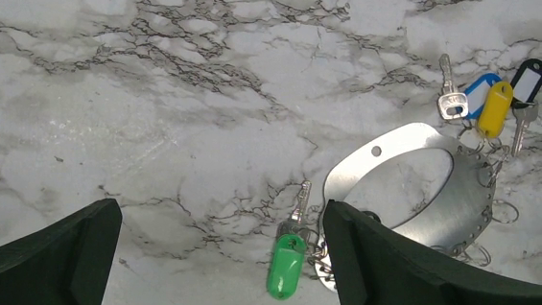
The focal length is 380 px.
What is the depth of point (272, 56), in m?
0.279
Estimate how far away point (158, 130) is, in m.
0.264
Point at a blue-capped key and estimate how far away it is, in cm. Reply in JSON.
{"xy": [477, 92], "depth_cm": 30.9}
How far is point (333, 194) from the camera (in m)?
0.287
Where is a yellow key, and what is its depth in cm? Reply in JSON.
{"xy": [496, 108], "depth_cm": 30.6}
